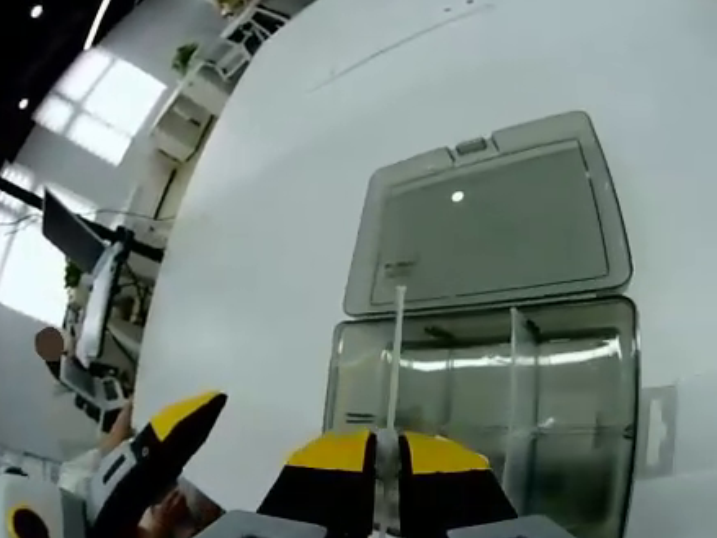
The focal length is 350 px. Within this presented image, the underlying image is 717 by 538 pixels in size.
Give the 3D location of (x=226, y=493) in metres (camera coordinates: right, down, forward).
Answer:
(-0.148, 0.237, 0.295)

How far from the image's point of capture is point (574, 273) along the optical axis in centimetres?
14.1

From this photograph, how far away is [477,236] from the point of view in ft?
0.62

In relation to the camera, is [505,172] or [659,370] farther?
[505,172]

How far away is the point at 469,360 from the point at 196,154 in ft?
15.49

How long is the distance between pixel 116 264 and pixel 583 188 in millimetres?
856

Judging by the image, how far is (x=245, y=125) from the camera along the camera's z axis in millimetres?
641

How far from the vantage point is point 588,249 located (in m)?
0.14

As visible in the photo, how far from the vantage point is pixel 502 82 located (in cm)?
24.9

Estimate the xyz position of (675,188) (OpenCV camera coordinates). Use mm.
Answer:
(184, -50, 134)

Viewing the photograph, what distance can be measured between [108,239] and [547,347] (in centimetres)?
97.5

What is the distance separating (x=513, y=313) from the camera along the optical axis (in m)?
0.13

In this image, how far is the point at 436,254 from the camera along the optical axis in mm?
201

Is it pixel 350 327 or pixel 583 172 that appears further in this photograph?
pixel 350 327

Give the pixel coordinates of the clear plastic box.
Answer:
(494, 409)

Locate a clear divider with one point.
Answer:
(396,354)

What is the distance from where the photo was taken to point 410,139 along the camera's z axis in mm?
294

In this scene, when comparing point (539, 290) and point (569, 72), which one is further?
point (569, 72)

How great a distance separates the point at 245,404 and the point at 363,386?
171 millimetres
